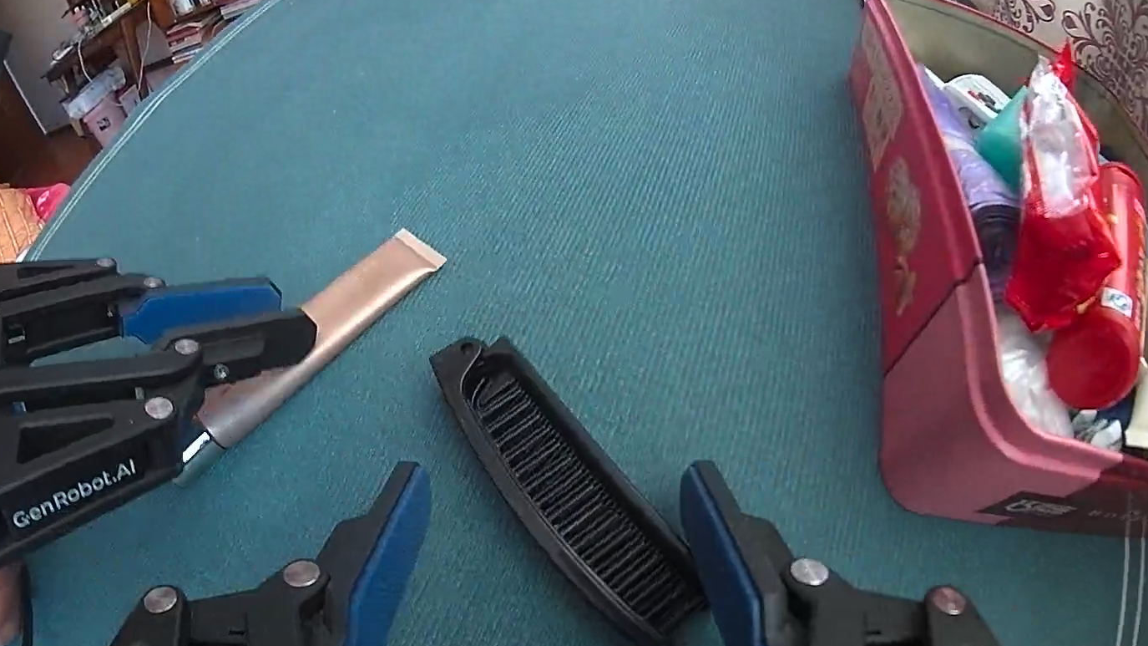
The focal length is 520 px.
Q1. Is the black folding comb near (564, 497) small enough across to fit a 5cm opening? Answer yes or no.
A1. Yes.

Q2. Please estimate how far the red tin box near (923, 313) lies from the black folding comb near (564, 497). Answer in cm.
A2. 10.8cm.

